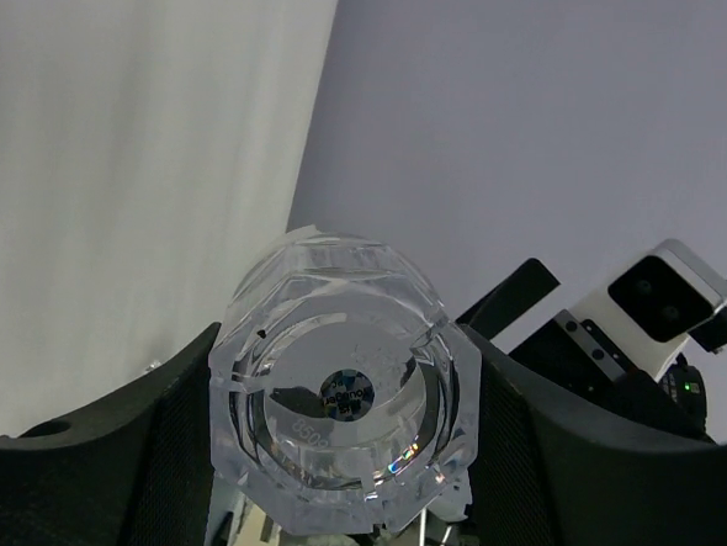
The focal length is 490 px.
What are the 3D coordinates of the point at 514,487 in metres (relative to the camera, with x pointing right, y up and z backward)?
(0.024, -0.034, -0.077)

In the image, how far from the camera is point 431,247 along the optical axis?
82.1 cm

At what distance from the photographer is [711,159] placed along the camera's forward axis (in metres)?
0.732

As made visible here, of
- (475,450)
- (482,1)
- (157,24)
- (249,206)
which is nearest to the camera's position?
(475,450)

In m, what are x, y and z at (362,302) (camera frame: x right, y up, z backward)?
(0.000, -0.006, -0.104)

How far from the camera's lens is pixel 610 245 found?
0.781 m

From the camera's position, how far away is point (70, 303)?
10.90 inches

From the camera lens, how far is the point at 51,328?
0.265 metres

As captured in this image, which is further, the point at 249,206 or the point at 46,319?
the point at 249,206

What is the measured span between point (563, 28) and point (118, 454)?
0.832m

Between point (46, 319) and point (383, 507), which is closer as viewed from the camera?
point (383, 507)

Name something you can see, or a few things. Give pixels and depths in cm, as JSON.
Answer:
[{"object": "cup", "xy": [338, 397], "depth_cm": 10.9}]

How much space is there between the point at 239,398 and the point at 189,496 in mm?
24

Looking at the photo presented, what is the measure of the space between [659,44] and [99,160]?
77.8 cm

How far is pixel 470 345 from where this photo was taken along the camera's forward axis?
111mm

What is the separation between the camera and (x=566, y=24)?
2.354 ft

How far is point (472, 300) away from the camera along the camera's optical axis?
2.711 feet
